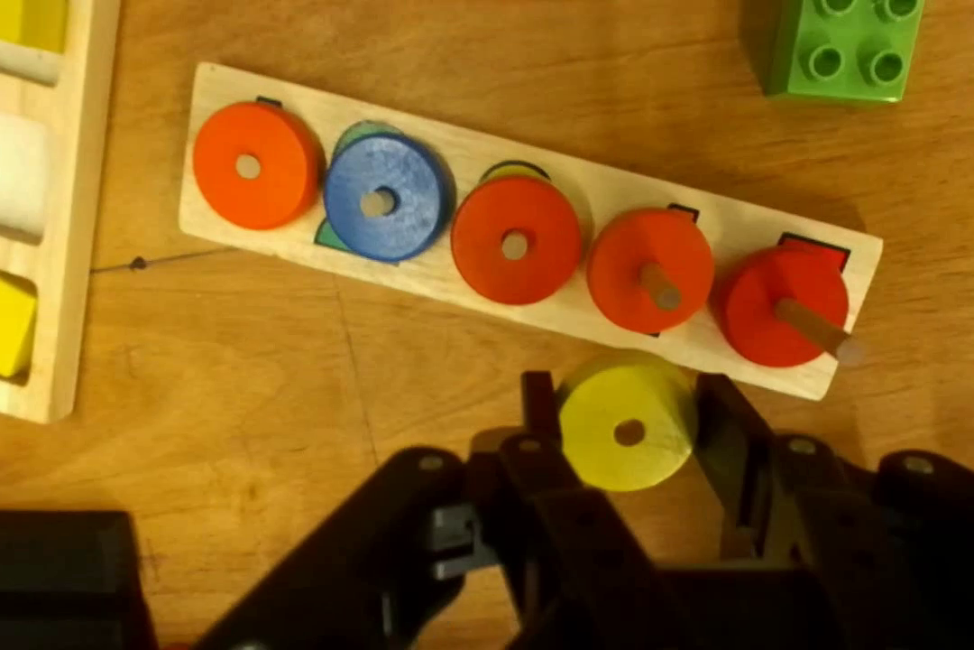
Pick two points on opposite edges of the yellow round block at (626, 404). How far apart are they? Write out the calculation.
Physical span: about 3.4 cm
Endpoints: (622, 352), (635, 489)
Span in pixels = sqrt((635 - 622)^2 + (489 - 352)^2) = 138 px
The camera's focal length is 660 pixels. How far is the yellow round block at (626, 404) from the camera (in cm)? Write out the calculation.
Depth = focal length * physical span / span in pixels = 660 * 3.4 / 138 = 16.3 cm
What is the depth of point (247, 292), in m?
0.23
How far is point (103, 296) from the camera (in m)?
0.23
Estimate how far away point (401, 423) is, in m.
0.24
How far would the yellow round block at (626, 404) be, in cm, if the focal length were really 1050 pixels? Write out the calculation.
Depth = focal length * physical span / span in pixels = 1050 * 3.4 / 138 = 25.9 cm
